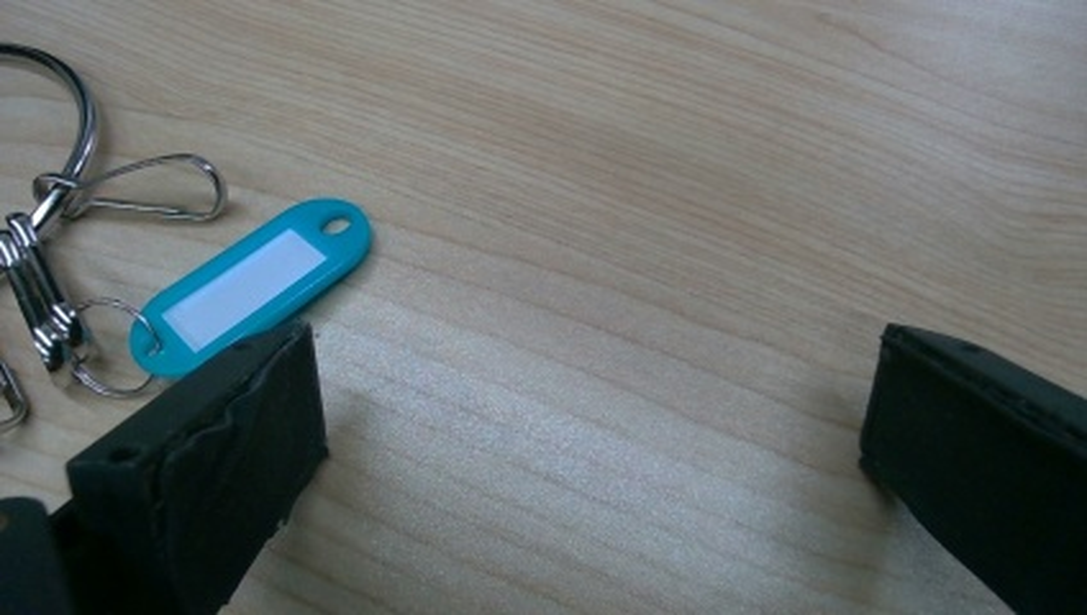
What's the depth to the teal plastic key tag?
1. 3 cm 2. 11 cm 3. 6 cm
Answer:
2
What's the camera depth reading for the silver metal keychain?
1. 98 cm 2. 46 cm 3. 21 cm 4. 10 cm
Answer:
4
